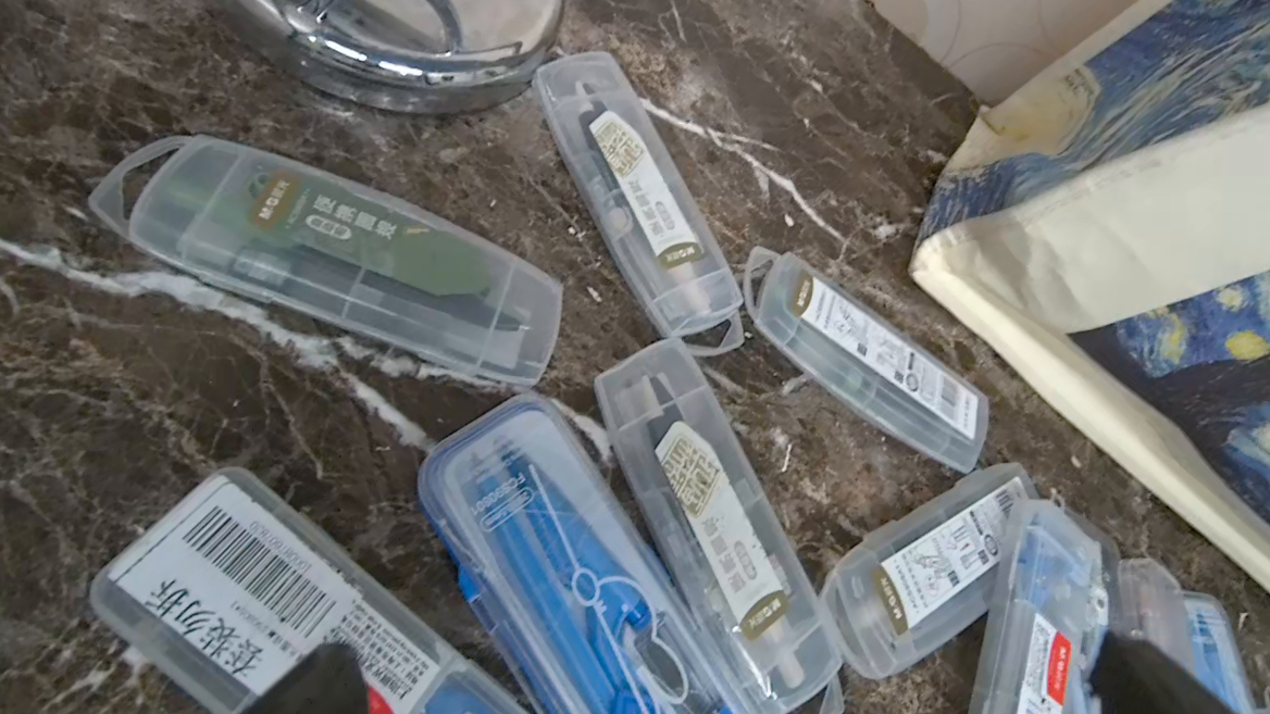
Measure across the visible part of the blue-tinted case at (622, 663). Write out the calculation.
Actual span ~ 5.2 cm
Opposite edges: (546, 710), (694, 619)
Apparent span = sqrt((694 - 546)**2 + (710 - 619)**2) = 174 px
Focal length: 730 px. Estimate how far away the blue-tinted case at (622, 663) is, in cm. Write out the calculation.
Distance from the camera = focal length * actual span / apparent span = 730 * 5.2 / 174 = 21.8 cm
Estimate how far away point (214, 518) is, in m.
0.19
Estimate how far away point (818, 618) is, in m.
0.26
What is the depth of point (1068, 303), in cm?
35.2
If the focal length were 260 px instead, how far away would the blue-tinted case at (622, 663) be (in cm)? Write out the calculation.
Distance from the camera = focal length * actual span / apparent span = 260 * 5.2 / 174 = 7.8 cm
